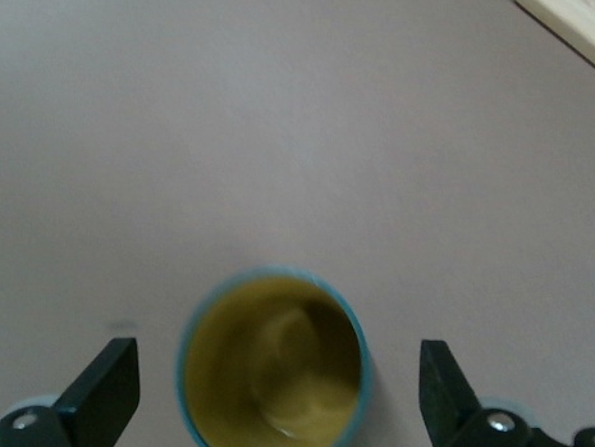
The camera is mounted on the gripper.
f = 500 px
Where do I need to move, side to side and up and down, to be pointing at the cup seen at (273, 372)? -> Left: 0.012m / down: 0.060m
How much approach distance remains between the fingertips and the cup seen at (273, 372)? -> 0.123m
